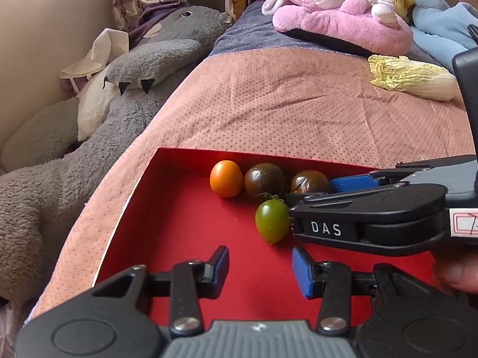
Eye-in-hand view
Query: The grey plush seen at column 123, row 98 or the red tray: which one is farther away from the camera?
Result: grey plush
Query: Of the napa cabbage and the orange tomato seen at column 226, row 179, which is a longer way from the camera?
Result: napa cabbage
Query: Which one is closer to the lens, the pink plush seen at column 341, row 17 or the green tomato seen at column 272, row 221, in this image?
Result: green tomato
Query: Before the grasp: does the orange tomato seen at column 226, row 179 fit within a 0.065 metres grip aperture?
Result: Yes.
